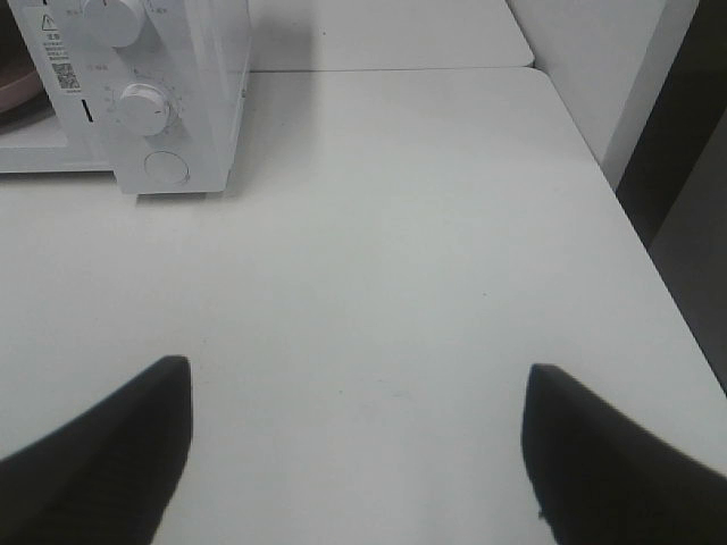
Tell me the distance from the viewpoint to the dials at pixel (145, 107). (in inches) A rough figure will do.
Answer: 17
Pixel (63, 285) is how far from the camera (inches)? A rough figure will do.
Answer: 18
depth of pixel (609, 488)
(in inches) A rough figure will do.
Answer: 4
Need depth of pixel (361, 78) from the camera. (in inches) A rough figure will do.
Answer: 27
